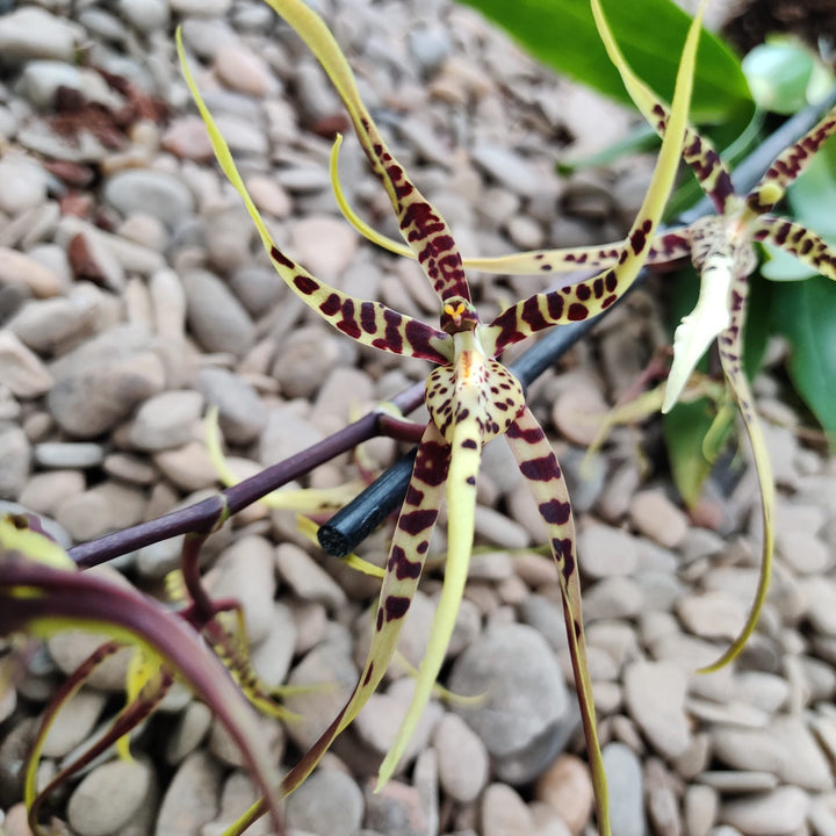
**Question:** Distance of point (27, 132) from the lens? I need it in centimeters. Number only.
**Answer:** 34.0

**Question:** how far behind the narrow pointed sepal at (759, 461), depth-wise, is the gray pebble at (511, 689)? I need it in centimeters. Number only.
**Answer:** 6.5

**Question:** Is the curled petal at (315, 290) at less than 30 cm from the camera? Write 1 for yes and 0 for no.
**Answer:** 1

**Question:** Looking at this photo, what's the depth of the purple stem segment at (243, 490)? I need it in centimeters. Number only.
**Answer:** 20.5

